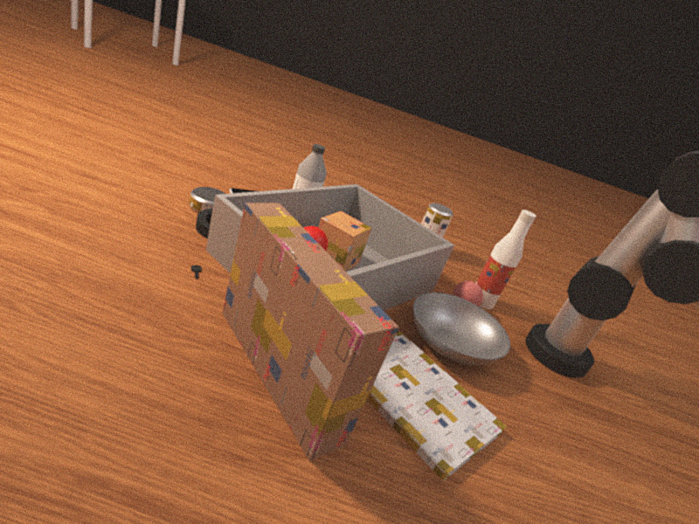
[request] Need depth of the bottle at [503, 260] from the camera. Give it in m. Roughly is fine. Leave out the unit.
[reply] 0.96
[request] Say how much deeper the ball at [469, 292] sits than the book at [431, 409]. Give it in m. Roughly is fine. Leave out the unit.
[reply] 0.28
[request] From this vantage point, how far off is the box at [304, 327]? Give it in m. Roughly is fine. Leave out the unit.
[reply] 0.53
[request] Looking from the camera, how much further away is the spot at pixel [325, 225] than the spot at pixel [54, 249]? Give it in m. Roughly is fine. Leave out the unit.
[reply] 0.19
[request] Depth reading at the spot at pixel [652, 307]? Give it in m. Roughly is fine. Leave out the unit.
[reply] 1.34
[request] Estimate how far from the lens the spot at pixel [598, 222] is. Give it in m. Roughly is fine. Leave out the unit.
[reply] 2.06
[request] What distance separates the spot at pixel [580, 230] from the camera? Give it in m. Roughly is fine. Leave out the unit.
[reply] 1.85
